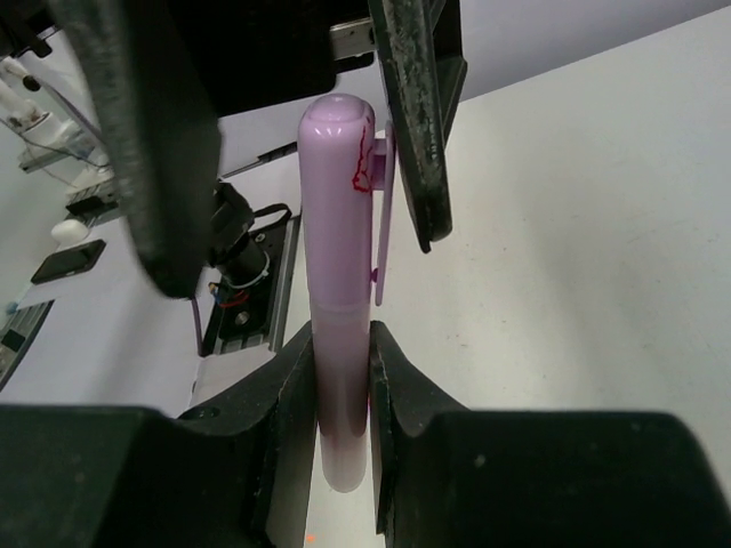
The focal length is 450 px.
the point at (596, 239) distance from viewpoint: 45.0 cm
the point at (202, 204) distance from lens: 10.0 cm
the point at (601, 151) → the point at (596, 239) length: 14.4 cm
the point at (632, 163) range from camera: 49.7 cm
d(the point at (129, 133), the point at (632, 163)): 55.0 cm
